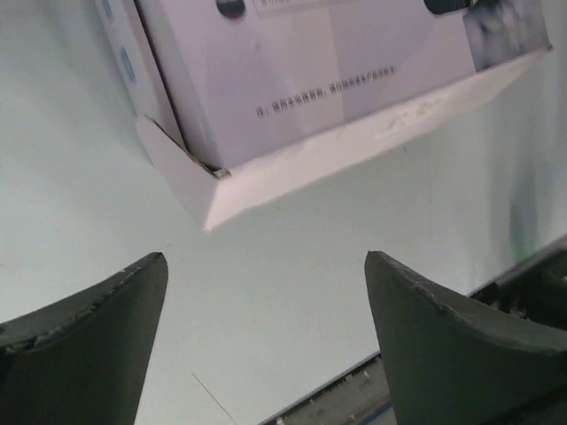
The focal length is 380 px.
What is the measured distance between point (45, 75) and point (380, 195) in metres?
0.259

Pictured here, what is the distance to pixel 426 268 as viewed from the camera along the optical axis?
15.30 inches

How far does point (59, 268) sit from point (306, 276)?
6.91 inches

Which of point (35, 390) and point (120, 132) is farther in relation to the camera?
point (120, 132)

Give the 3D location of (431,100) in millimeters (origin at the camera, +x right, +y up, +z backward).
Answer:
(85, 65, -222)

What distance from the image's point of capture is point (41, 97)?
0.633ft

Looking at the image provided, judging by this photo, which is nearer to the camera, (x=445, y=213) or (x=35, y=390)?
(x=35, y=390)

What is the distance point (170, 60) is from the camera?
151 mm

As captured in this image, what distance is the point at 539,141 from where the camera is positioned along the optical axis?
0.468 meters

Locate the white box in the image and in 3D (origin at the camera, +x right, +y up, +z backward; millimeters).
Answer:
(317,80), at (16, 62, -180)

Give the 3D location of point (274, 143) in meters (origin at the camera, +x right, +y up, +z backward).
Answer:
(-0.004, 0.030, -0.165)

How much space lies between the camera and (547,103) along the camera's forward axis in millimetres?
464

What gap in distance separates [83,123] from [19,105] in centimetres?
3.0

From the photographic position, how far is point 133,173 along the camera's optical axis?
0.224m

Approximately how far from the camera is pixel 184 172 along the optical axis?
17.5 cm

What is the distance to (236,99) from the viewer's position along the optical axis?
160mm

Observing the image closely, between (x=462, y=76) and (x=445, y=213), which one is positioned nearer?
(x=462, y=76)

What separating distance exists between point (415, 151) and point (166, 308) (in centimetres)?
25.4
